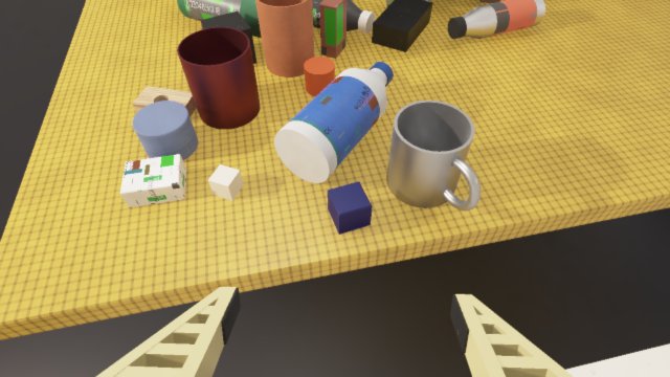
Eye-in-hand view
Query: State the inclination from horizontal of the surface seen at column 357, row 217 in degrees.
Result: 90
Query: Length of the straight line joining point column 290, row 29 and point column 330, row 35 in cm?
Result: 7.7
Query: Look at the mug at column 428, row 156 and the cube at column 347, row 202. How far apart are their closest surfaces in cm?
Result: 3.8
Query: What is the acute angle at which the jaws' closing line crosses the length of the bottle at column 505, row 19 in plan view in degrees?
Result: 24
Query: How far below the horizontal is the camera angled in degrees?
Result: 50
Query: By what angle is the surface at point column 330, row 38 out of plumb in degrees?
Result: 0
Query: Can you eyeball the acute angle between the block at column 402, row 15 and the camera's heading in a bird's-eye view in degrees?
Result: 29
